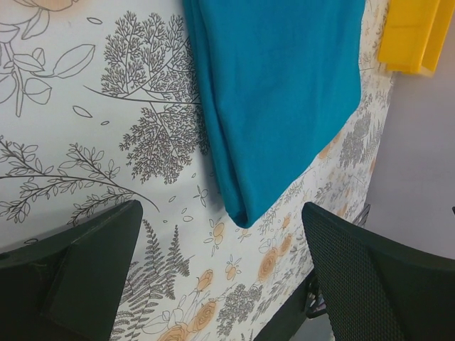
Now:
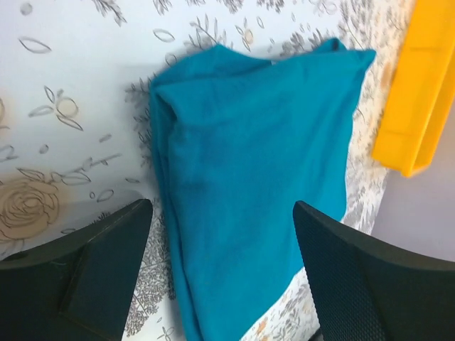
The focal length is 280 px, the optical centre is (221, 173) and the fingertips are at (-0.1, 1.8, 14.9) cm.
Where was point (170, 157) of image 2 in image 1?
out of view
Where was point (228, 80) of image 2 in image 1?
out of view
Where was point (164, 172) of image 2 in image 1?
out of view
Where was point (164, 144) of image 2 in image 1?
out of view
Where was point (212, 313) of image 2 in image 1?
[248, 160]
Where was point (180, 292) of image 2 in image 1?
[214, 136]
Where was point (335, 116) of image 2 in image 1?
out of view
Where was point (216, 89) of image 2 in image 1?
out of view
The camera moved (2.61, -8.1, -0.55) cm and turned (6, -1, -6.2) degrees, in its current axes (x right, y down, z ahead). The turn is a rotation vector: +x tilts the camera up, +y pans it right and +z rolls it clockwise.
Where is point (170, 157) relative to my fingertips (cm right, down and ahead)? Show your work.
Match in image 1: out of view, so can't triangulate
Depth ≈ 13.5 cm
Right of the camera = (x − centre x) × depth / focal length = (170 − 221) × 13.5 / 280 = -2.5 cm
Down from the camera = (y − centre y) × depth / focal length = (157 − 173) × 13.5 / 280 = -0.8 cm
From the fingertips = (right, down, depth) − fingertips = (-2.5, -0.8, 13.5) − (-0.1, 1.8, 14.9) = (-2.4, -2.6, -1.4) cm
Would closing now pinch that exact spot? no
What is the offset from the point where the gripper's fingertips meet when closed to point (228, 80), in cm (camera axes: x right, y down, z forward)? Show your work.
Match in image 1: out of view, so can't triangulate
Depth ≈ 14.6 cm
Right of the camera = (x − centre x) × depth / focal length = (228 − 221) × 14.6 / 280 = 0.4 cm
Down from the camera = (y − centre y) × depth / focal length = (80 − 173) × 14.6 / 280 = -4.8 cm
From the fingertips = (right, down, depth) − fingertips = (0.4, -4.8, 14.6) − (-0.1, 1.8, 14.9) = (0.5, -6.6, -0.3) cm
Would closing now pinch that exact spot? no
